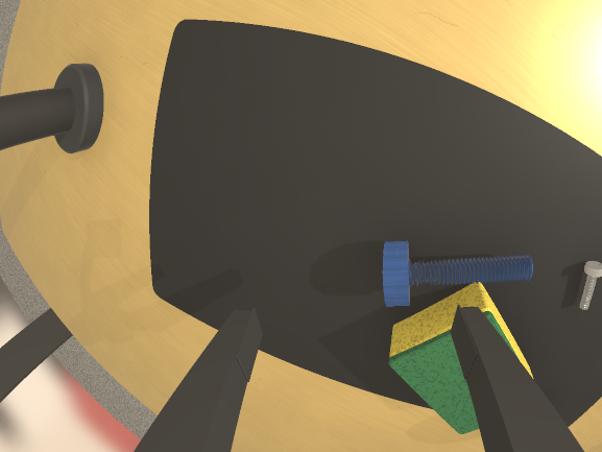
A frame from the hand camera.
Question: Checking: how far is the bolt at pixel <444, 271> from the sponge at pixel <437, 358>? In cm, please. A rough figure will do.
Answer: approximately 5 cm

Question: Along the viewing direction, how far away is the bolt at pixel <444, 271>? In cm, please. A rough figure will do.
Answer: approximately 15 cm

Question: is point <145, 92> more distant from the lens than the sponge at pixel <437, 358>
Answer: yep

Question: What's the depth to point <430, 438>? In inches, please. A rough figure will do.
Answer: approximately 10 in

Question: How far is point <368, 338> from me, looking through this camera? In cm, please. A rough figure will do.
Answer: approximately 22 cm

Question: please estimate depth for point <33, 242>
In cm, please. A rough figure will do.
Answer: approximately 40 cm

